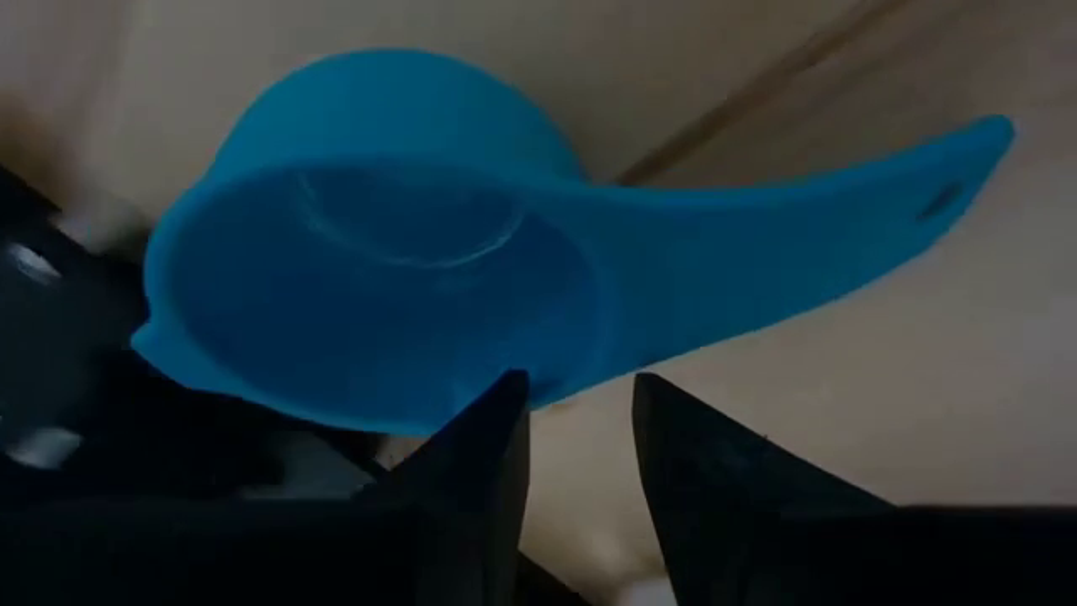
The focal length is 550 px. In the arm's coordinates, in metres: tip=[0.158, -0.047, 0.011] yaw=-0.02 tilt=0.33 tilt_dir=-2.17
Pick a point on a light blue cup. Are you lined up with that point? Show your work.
Light blue cup: at (387, 253)
Where the gripper would land: (593, 400)
Error right in the image ~ -0.052 m
Error up in the image ~ 0.015 m
Image right, in the arm's axes = (cos(yaw), sin(yaw)) = (cos(-0.02), sin(-0.02)) = (1.000, -0.020)
Image up, in the arm's axes = (-sin(yaw), cos(yaw)) = (0.020, 1.000)
Move = error right * image right + error up * image up = -0.052 * (1.000, -0.020) + 0.015 * (0.020, 1.000) = (-0.052, 0.016) m
Goal = tip + move = (0.158, -0.047) + (-0.052, 0.016) = (0.106, -0.031) m
Distance to move = sqrt((-0.052)**2 + 0.016**2) = 0.054 m
Lined up (within 0.02 m)? 0.054 >= 0.02, so no
